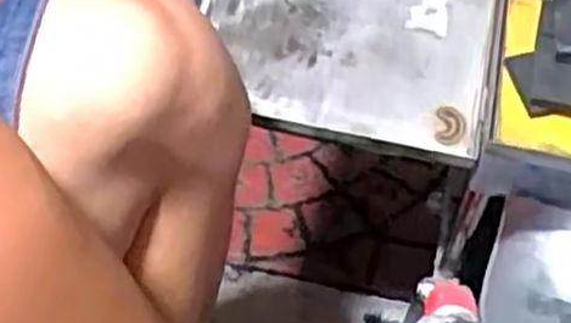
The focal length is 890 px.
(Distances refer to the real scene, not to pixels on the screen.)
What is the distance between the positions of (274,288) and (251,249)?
0.050m

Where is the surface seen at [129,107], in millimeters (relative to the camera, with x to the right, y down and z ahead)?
(-67, -23, 383)

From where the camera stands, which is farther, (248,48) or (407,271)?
(407,271)

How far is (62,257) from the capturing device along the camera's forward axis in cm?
33.0

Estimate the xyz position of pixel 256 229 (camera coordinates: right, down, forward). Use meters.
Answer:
(-0.030, 0.069, 0.900)

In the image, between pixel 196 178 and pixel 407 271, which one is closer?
pixel 196 178

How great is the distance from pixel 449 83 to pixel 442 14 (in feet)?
0.199

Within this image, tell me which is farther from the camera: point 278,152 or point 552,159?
point 278,152

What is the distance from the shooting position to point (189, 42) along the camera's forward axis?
404mm

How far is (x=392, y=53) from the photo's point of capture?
0.572 meters

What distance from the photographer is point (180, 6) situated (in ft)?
1.371

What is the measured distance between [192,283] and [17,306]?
17.0cm

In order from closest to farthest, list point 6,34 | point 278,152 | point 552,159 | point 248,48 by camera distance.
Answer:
point 6,34 → point 552,159 → point 248,48 → point 278,152

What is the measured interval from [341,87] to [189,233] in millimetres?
149

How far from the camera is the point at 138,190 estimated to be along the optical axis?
1.350 ft

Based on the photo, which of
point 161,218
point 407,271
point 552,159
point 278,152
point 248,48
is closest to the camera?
point 161,218

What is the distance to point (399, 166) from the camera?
0.934 metres

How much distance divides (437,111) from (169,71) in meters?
0.213

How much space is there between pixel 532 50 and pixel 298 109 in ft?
0.489

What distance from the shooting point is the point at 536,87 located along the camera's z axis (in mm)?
521

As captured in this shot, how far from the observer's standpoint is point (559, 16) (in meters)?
0.534

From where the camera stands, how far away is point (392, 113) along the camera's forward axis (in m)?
0.542

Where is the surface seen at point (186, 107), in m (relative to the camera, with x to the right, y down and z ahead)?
(-0.046, -0.025, 0.409)
